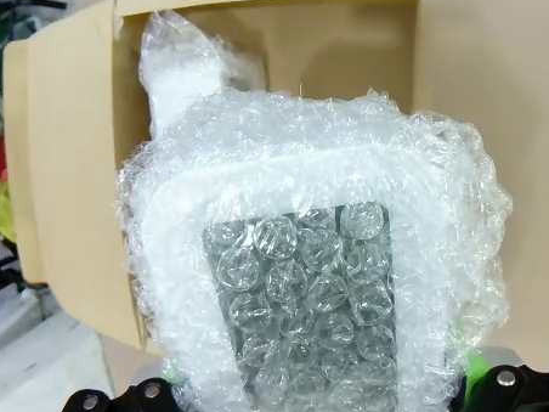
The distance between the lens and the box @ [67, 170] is 0.305 meters.
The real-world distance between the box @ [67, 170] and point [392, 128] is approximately 0.284 meters.
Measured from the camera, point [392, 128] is 0.084 meters away.
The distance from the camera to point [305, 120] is 0.089 meters.
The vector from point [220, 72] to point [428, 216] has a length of 0.194 meters.
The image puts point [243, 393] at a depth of 0.100 meters.
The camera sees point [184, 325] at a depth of 0.093 meters.
